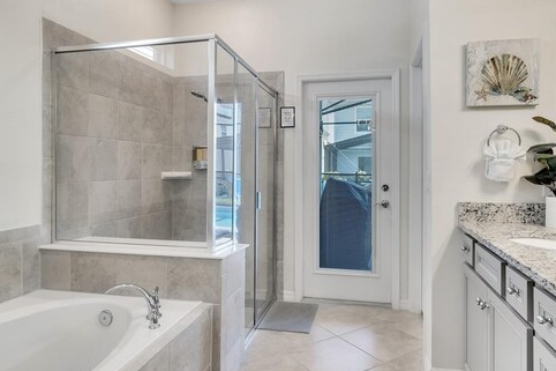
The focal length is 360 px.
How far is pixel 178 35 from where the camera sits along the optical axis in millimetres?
3508

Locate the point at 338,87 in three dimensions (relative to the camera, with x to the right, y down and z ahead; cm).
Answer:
(55, -89, 320)

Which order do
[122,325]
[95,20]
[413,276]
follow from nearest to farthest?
[122,325] → [95,20] → [413,276]

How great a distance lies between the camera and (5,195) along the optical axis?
75.4 inches

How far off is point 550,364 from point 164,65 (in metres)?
2.84

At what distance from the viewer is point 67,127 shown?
227cm

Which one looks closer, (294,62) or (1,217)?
(1,217)

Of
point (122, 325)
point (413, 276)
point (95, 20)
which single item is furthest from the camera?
point (413, 276)

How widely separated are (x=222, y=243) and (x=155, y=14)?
7.49ft

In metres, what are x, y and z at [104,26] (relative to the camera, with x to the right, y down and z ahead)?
(-1.26, -1.16, 2.57)

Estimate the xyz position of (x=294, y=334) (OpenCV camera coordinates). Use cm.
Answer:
(12, 107, 269)

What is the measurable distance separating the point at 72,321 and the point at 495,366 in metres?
1.98

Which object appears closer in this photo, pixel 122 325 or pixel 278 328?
pixel 122 325

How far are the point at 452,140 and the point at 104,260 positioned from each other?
81.6 inches

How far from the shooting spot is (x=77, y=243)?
2.26m

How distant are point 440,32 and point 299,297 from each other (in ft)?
7.88

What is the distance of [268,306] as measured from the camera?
3.13 m

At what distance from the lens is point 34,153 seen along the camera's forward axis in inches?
81.9

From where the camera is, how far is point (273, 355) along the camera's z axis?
2399 mm

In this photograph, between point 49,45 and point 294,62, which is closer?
point 49,45

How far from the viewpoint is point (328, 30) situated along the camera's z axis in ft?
10.3

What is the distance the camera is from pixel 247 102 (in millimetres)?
2644

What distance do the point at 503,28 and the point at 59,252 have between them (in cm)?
280
